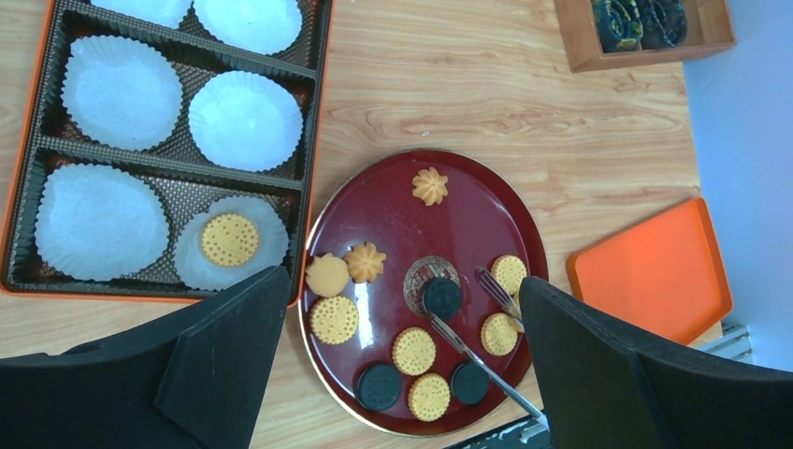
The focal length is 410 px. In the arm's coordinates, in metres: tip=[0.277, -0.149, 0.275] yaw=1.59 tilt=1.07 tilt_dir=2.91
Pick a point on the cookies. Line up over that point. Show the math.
Cookies: pixel (414, 352)
Going straight down, the gripper lands at: (290, 281)
Offset right in the picture ≈ 0.130 m
Offset up in the picture ≈ -0.071 m
Picture right, in the arm's axes = (cos(yaw), sin(yaw)) = (cos(1.59), sin(1.59)) = (-0.019, 1.000)
Picture up, in the arm's axes = (-sin(yaw), cos(yaw)) = (-1.000, -0.019)
Move = offset right × picture right + offset up × picture up = 0.130 × (-0.019, 1.000) + (-0.071) × (-1.000, -0.019) = (0.069, 0.131) m
Target = tip + move = (0.277, -0.149) + (0.069, 0.131) = (0.346, -0.018) m
Distance to move = √(0.069² + 0.131²) = 0.148 m
Lined up already (within 0.02 m)? 0.148 ≥ 0.02, so no
